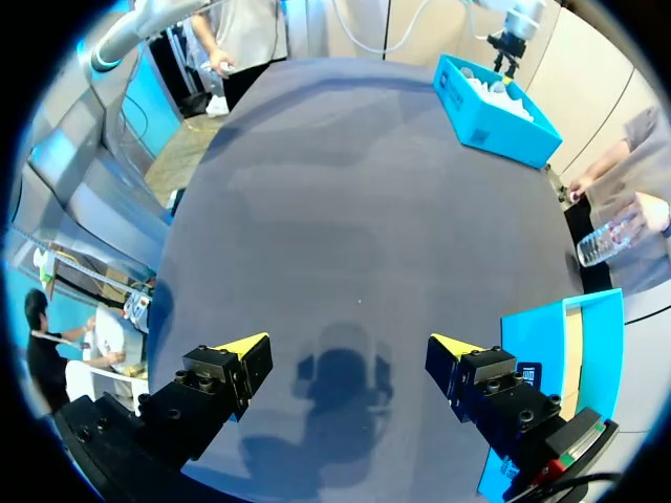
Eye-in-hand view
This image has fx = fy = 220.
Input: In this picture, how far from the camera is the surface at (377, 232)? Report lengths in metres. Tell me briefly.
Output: The surface at (377, 232) sits about 0.352 m away.
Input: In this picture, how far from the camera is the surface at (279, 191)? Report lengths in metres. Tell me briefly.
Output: The surface at (279, 191) sits about 0.379 m away.
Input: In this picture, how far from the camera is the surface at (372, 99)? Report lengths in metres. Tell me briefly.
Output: The surface at (372, 99) sits about 0.501 m away.
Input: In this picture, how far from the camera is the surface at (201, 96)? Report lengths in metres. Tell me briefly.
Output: The surface at (201, 96) sits about 1.604 m away.
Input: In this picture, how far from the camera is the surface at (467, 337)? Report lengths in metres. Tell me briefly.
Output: The surface at (467, 337) sits about 0.293 m away.
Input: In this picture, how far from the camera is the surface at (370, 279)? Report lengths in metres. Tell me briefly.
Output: The surface at (370, 279) sits about 0.325 m away.
